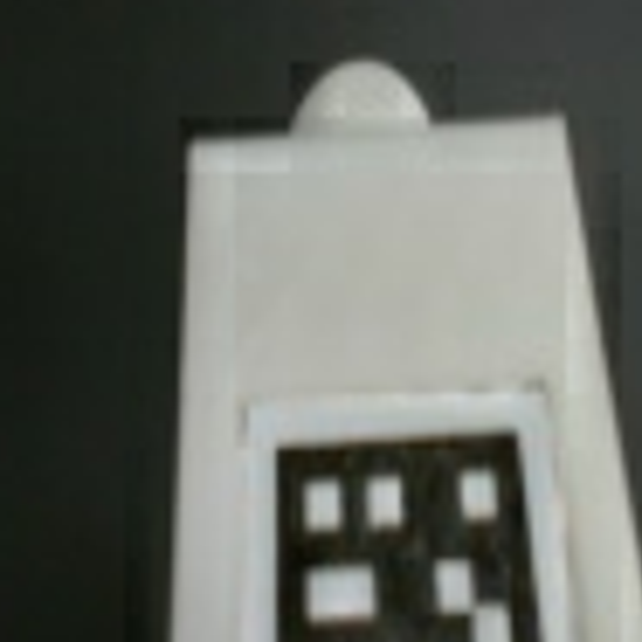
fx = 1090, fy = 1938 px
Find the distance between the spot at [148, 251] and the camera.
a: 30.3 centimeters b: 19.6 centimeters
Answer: b
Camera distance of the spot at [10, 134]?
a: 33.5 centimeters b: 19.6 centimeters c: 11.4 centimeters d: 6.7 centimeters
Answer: b
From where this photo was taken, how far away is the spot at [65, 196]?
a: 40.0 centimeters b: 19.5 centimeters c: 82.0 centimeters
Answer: b
